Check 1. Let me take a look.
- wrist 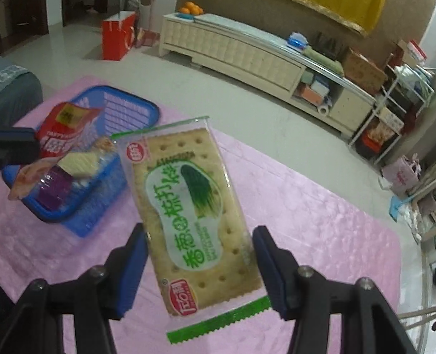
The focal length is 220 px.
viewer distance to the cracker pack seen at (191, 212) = 11.8 centimeters.
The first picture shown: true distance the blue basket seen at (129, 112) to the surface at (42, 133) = 31.4 centimeters.
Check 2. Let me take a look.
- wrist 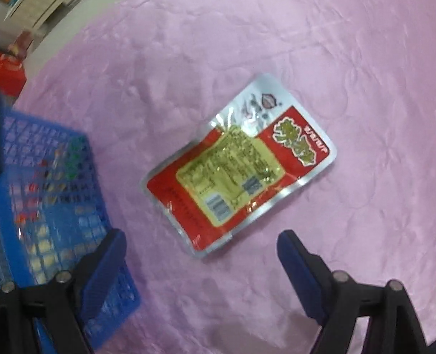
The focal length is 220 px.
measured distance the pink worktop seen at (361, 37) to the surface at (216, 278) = 25.0 centimeters.
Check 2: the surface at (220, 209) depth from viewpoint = 16.7 centimeters.
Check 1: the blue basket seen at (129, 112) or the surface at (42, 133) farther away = The blue basket seen at (129, 112).
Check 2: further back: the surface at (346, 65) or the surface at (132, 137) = The surface at (132, 137).
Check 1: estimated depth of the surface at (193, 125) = 14.3 centimeters.
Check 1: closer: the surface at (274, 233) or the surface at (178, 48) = The surface at (274, 233).
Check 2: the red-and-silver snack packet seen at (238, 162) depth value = 16.3 centimeters.
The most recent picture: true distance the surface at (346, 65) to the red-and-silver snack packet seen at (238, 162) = 12.4 centimeters.
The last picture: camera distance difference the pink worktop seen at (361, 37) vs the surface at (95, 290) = 6.5 centimeters.
